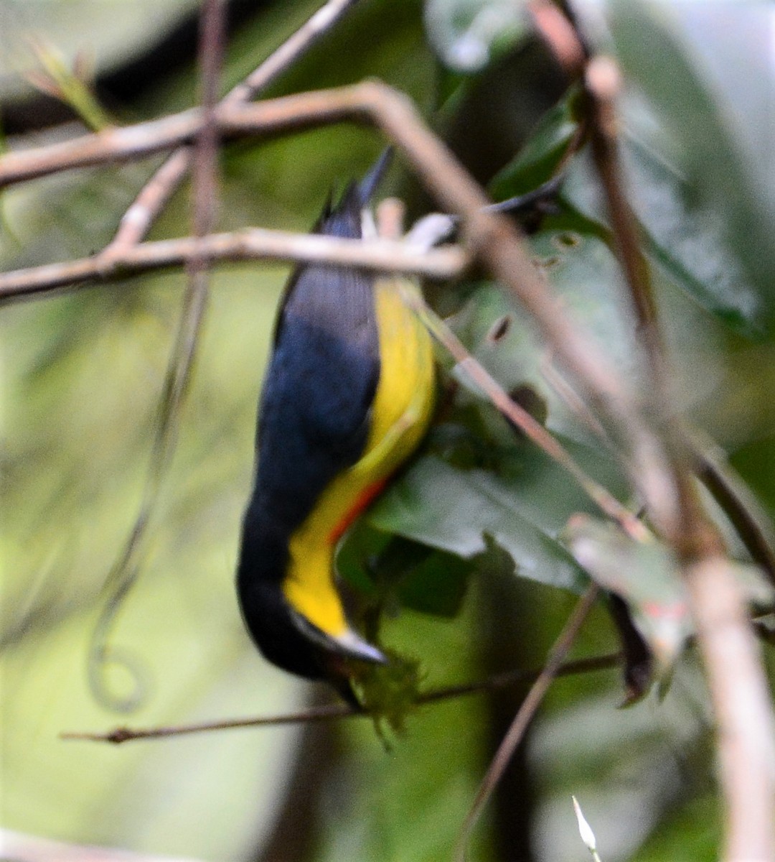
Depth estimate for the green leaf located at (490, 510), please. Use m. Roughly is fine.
0.23 m
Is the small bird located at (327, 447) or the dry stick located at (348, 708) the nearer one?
the dry stick
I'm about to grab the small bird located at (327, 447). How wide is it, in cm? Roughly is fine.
3 cm
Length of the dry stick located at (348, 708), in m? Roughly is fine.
0.09 m
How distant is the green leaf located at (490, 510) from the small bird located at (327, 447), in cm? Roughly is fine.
7 cm
